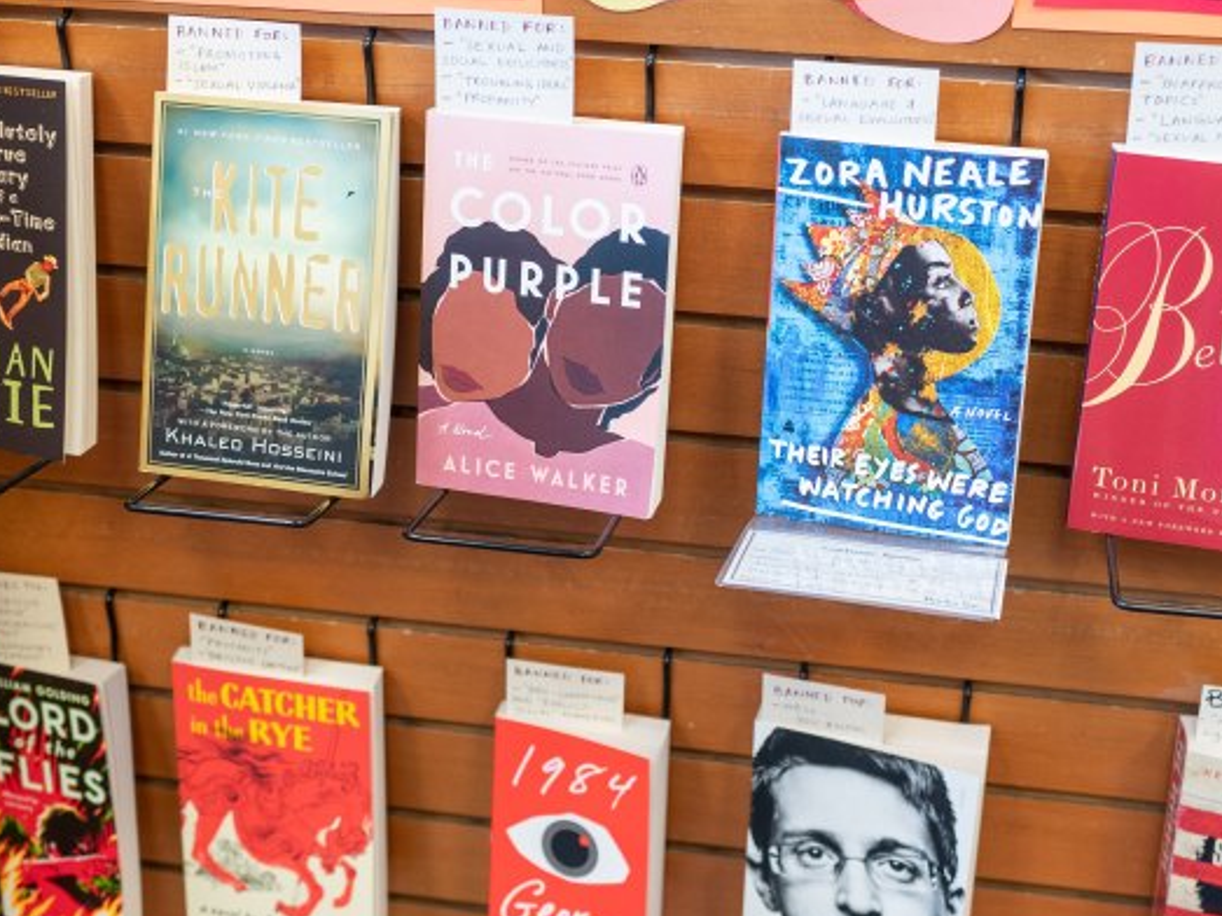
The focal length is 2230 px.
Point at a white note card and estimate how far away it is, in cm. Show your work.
Pixel: (865, 568)
Endpoints: (732, 552), (1003, 587)
Span in the image = sqrt((1003 - 732)**2 + (587 - 552)**2) = 273 px
True span ~ 14.6 cm
Depth = focal length * true span / span in the image = 2230 * 14.6 / 273 = 119.3 cm
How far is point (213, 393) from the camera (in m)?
1.28
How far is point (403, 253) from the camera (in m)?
1.29
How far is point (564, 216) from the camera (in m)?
1.23
